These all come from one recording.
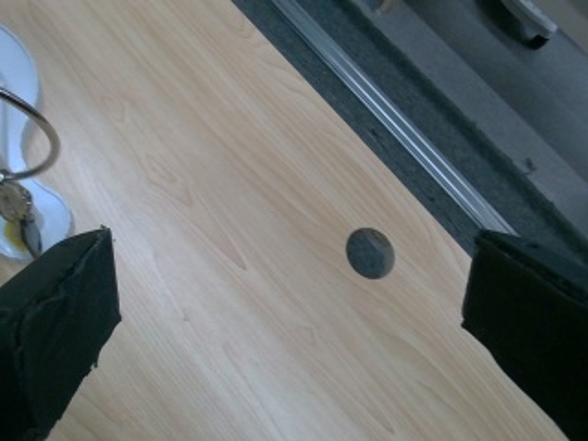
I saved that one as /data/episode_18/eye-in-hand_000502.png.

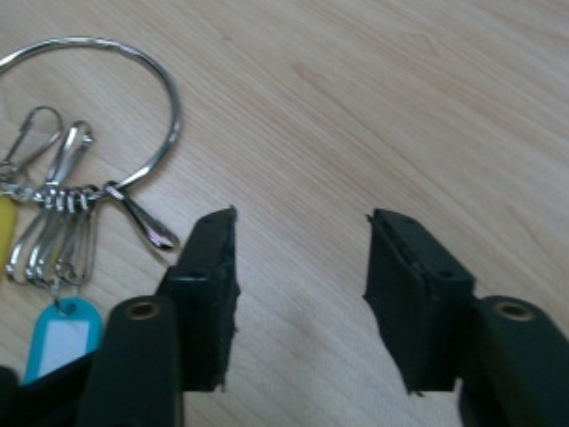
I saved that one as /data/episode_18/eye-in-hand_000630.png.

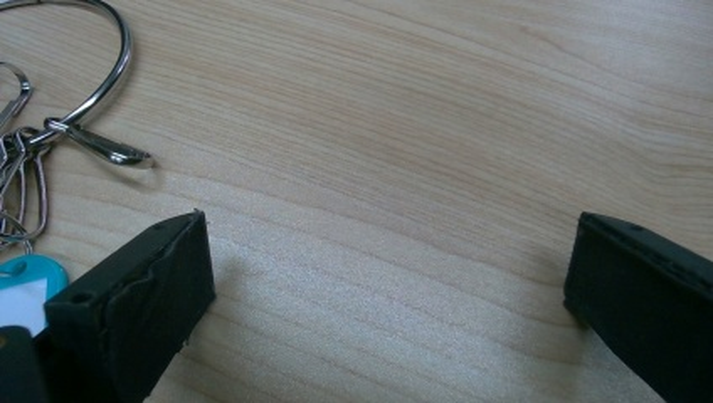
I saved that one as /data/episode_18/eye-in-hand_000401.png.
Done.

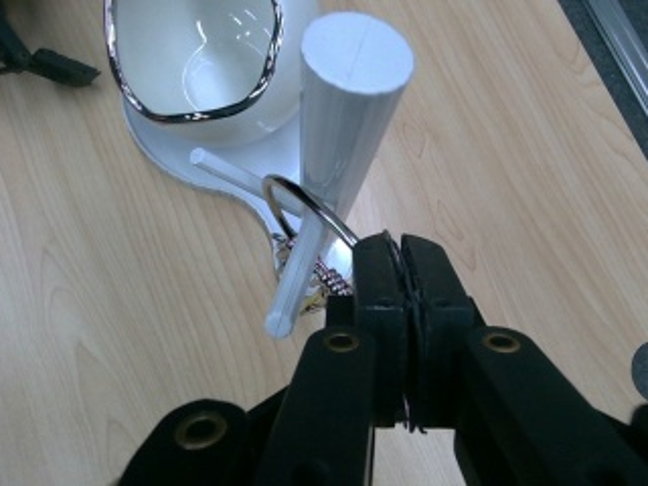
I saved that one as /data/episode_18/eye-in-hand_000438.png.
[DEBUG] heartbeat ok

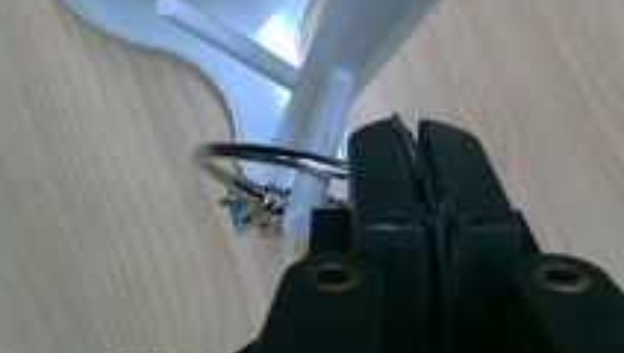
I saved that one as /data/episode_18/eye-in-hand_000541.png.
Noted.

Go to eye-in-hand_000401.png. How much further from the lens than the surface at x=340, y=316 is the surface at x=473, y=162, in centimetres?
2.1 cm
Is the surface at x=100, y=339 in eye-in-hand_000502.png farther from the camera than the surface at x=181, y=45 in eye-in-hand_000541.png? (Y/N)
N
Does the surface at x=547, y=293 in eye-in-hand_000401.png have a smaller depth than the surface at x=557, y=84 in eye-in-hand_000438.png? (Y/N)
Y
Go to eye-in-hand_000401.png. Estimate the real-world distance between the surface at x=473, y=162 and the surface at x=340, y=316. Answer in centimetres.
6.2 cm
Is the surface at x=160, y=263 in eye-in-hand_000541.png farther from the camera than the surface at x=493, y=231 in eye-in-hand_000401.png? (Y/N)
Y
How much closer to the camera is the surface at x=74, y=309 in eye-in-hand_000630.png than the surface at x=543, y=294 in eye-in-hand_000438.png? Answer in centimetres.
19.6 cm
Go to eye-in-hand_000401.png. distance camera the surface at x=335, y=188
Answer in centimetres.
11.1 cm
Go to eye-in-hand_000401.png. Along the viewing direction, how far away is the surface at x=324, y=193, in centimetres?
11.0 cm
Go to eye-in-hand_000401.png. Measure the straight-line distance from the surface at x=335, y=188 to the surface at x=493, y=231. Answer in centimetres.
4.8 cm
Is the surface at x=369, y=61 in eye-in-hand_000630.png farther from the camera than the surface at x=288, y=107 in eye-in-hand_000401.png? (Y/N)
Y
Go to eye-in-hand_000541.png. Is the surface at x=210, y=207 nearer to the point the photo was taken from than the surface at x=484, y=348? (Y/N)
N
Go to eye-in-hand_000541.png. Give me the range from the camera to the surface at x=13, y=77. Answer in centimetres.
33.5 cm
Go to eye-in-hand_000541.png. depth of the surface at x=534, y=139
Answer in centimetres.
36.5 cm
